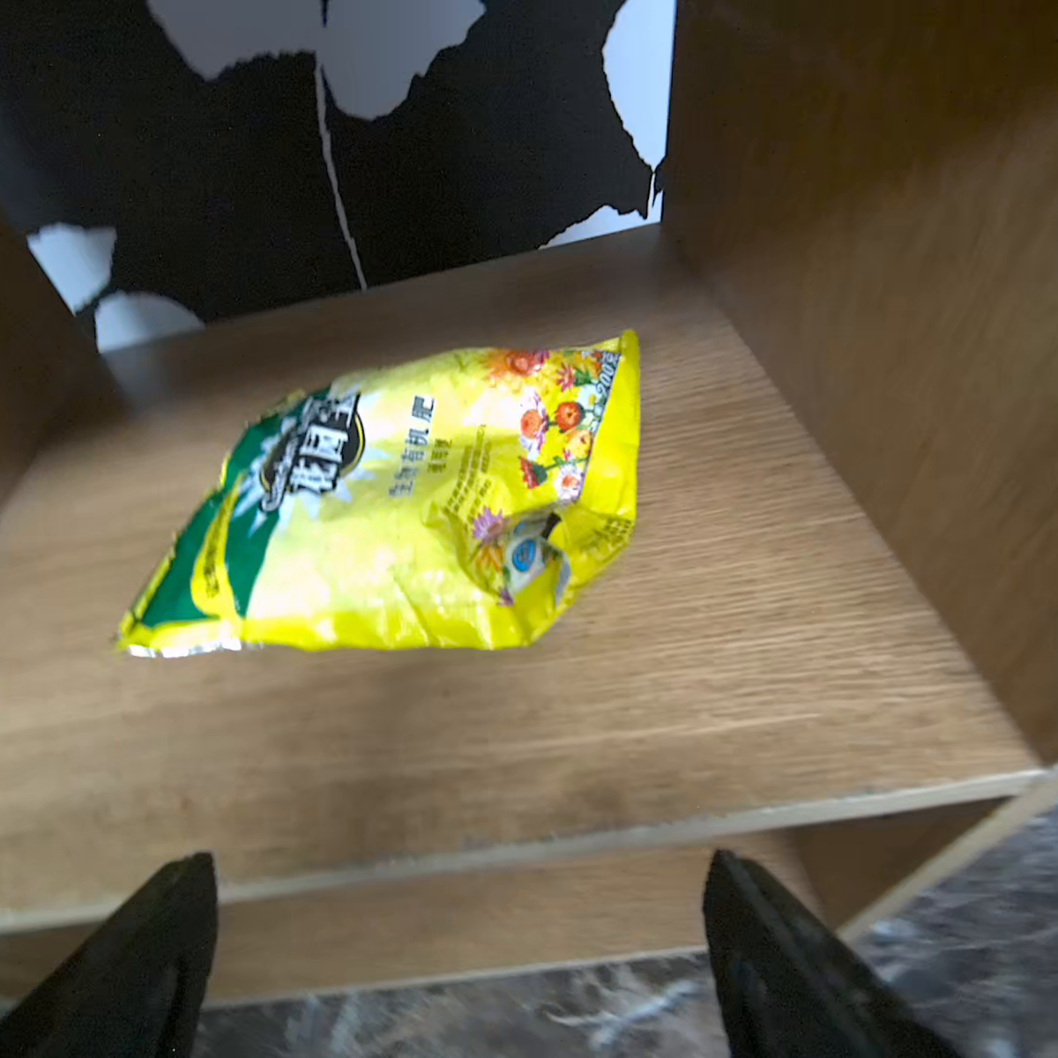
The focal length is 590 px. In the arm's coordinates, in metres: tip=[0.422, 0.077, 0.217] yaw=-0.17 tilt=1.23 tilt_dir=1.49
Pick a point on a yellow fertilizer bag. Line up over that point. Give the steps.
Yellow fertilizer bag: pixel (421, 504)
Spot straight below the gripper: (576, 1040)
Gap right in the image ≈ -0.011 m
Gap up in the image ≈ 0.090 m
Image right, in the arm's axes = (cos(yaw), sin(yaw)) = (cos(-0.17), sin(-0.17)) = (0.986, -0.169)
Image up, in the arm's axes = (-sin(yaw), cos(yaw)) = (0.169, 0.986)
Move = gap right × image right + gap up × image up = -0.011 × (0.986, -0.169) + 0.090 × (0.169, 0.986) = (0.004, 0.091) m
Target = tip + move = (0.422, 0.077) + (0.004, 0.091) = (0.426, 0.168) m
Distance to move = √(0.004² + 0.091²) = 0.091 m
Lined up before moving (within 0.02 m)? 0.091 ≥ 0.02, so no
